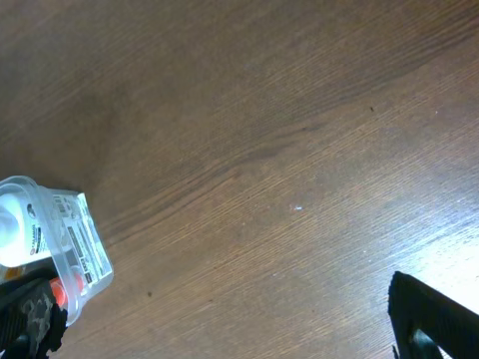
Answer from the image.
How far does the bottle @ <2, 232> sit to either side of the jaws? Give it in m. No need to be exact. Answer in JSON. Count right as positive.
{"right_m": -0.16}

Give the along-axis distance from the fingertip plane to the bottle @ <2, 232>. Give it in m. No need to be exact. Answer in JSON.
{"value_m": 0.14}

